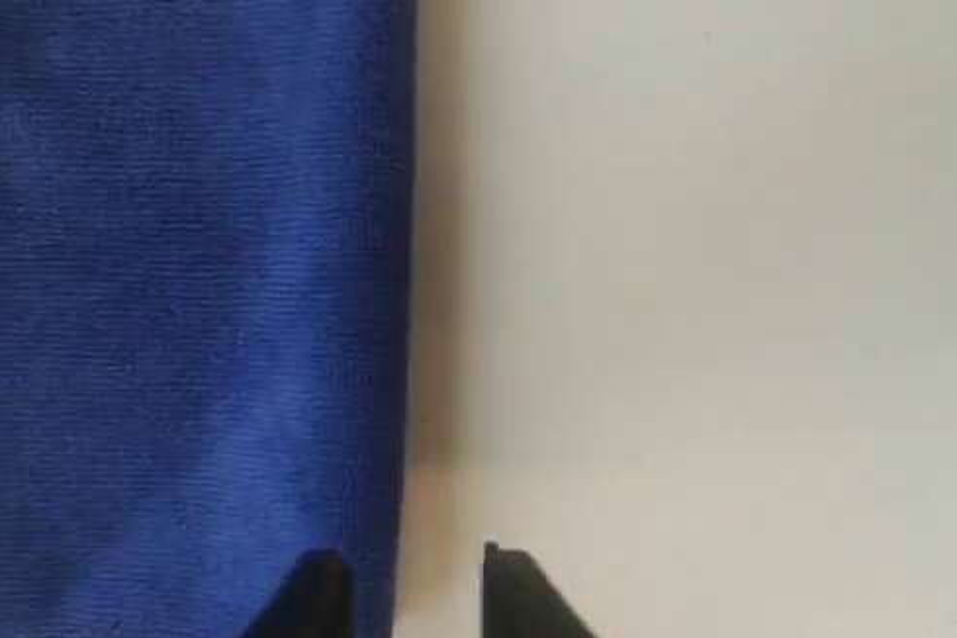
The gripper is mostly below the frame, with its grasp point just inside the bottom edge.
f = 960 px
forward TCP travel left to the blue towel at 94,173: 0.069 m
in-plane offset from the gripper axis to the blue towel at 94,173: left by 0.055 m; up by 0.044 m
